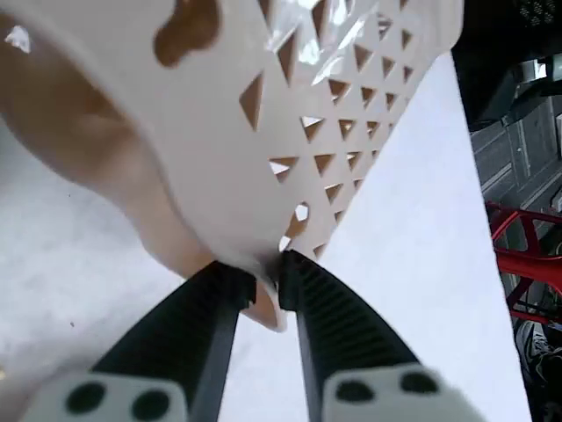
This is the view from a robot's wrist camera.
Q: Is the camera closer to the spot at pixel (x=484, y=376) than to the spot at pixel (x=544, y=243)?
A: yes
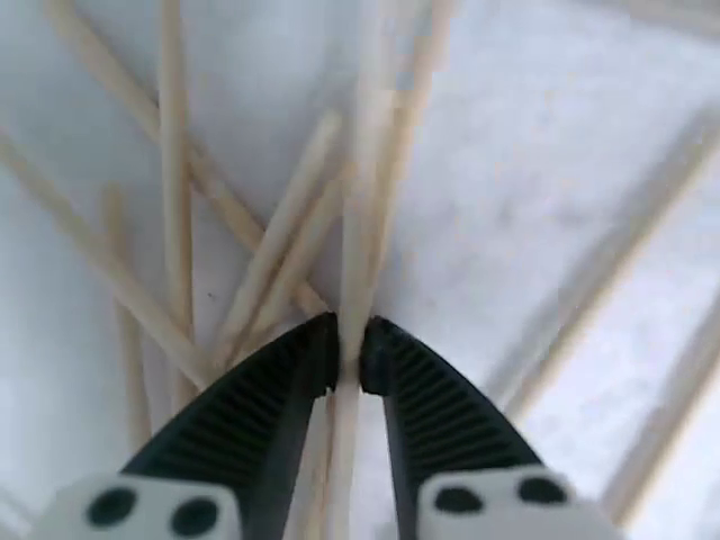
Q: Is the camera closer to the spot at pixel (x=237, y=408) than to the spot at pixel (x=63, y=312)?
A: yes
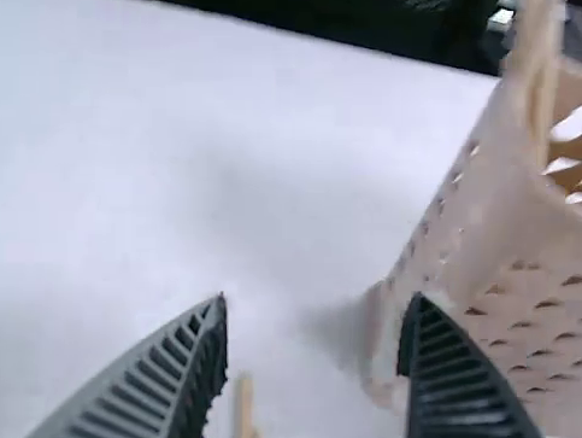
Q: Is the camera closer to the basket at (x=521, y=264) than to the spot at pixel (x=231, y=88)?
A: yes
